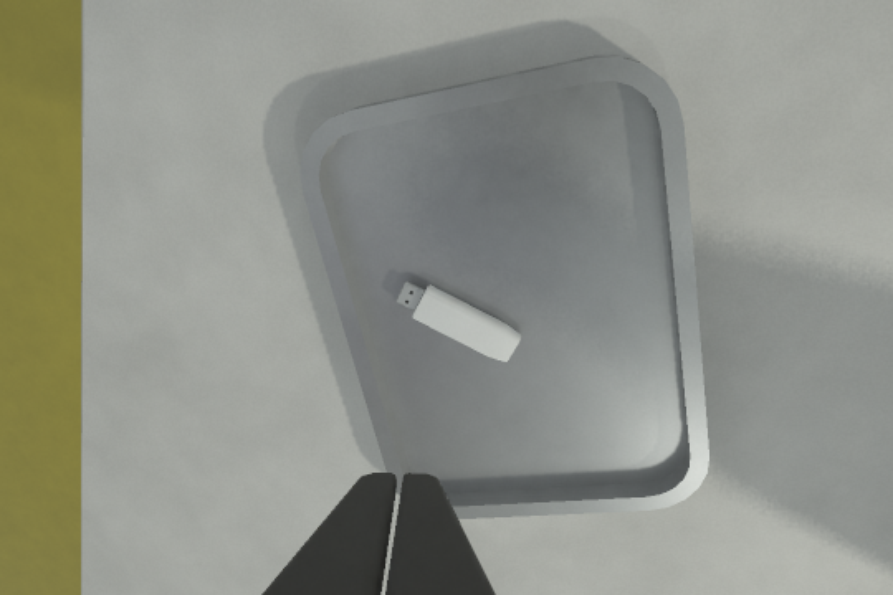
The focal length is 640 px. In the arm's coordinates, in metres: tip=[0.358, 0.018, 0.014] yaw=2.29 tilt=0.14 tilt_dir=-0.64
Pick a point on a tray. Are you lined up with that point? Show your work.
Tray: at (543, 257)
Spot straight below the gripper: (484, 242)
Gap right in the picture: about 0.019 m
Gap up in the picture: about -0.003 m
Picture right, in the arm's axes = (cos(yaw), sin(yaw)) = (cos(2.29), sin(2.29)) = (-0.659, 0.752)
Picture up, in the arm's axes = (-sin(yaw), cos(yaw)) = (-0.752, -0.659)
Move = gap right * picture right + gap up * picture up = 0.019 * (-0.659, 0.752) + (-0.003) * (-0.752, -0.659) = (-0.010, 0.016) m
Target = tip + move = (0.358, 0.018) + (-0.010, 0.016) = (0.348, 0.034) m
Length of the move = sqrt((-0.010)^2 + 0.016^2) = 0.019 m
Lined up (within 0.02 m)? 0.019 < 0.02, so yes
